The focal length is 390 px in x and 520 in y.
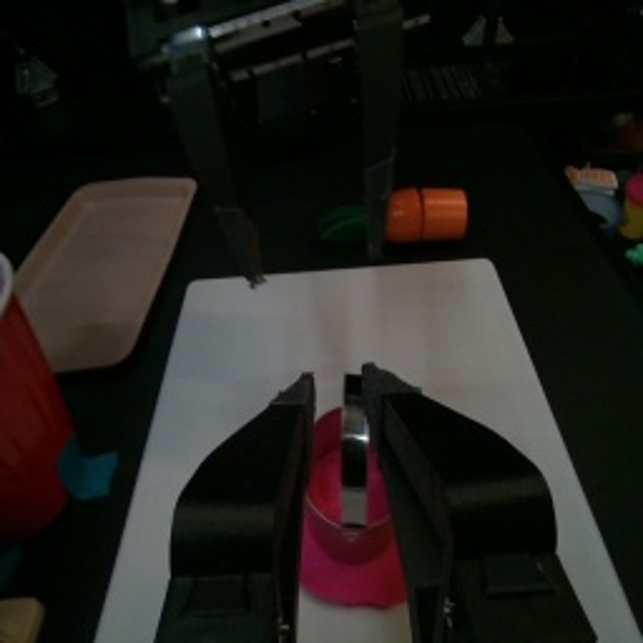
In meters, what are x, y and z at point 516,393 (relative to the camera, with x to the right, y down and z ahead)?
(0.127, 0.034, 0.254)

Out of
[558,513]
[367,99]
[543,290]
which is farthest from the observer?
[543,290]

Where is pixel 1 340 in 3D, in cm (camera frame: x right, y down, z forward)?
(-14.7, 0.6, 17.8)

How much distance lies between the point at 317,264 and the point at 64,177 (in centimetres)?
34.4

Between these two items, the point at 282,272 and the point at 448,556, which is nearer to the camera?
the point at 448,556

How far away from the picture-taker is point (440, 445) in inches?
3.38

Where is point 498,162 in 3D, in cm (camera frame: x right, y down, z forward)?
(18.7, -12.7, 41.2)

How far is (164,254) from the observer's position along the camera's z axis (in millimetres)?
365

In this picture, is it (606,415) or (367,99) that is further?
(606,415)

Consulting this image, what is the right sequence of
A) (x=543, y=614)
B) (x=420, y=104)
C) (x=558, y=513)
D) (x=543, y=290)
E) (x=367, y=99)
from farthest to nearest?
(x=420, y=104), (x=543, y=290), (x=558, y=513), (x=367, y=99), (x=543, y=614)

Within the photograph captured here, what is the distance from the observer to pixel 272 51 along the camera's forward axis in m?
0.159

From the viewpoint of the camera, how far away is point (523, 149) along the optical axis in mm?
425

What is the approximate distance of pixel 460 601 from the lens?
0.221 feet

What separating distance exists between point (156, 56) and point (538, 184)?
36.4cm

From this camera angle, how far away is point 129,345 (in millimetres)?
296

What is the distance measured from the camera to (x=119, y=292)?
340mm

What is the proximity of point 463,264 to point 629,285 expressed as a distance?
0.124 metres

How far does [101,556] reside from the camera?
216 millimetres

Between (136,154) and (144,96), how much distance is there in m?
0.150

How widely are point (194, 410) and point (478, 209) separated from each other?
0.932 ft

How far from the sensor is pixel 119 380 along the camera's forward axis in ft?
0.936

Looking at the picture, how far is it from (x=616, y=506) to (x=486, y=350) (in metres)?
0.099

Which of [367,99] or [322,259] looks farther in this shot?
[322,259]
